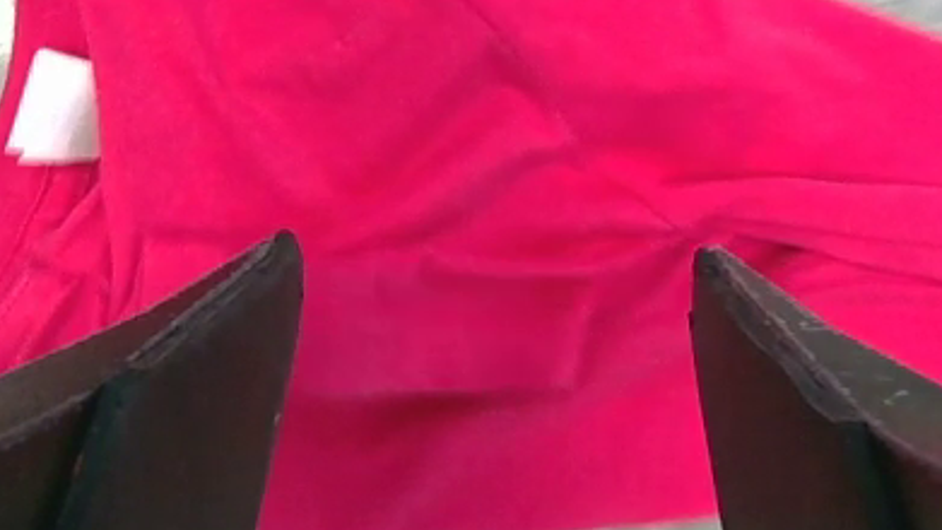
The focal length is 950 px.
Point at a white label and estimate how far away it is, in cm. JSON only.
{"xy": [56, 128], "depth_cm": 22.7}
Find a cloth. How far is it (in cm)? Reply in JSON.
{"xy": [372, 27], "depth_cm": 26.1}
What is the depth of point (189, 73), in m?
0.24
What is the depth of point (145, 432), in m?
0.09
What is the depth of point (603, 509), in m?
0.30
